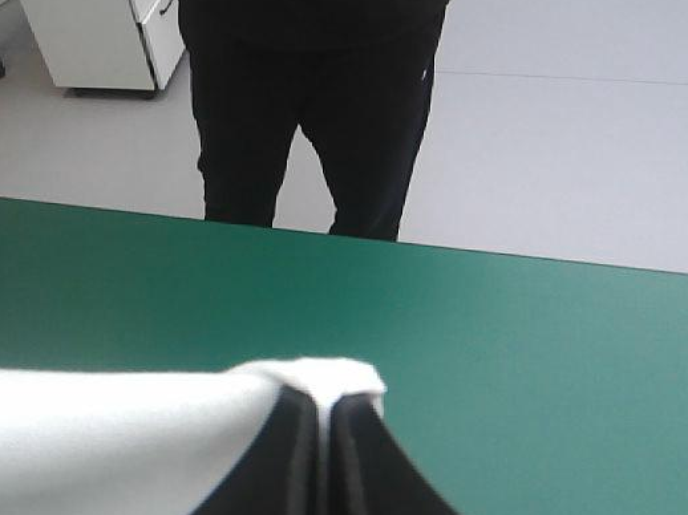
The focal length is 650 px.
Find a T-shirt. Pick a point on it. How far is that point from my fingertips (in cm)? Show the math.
Where the fingertips would meet: at (322, 429), depth ≈ 12.2 cm
T-shirt: at (272, 8), depth ≈ 76.2 cm
Forward = object depth - fingertip depth = 76.2 - 12.2 = 64.0 cm
Right of the fingertips ≈ -5.0 cm
Down from the fingertips ≈ -32.0 cm
Total distance = √(forward² + right² + down²) = √(64.0² + (-5.0)² + (-32.0)²) = 71.7 cm
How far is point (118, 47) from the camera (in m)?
2.123
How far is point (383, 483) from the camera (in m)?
0.084
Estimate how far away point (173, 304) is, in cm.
67.2
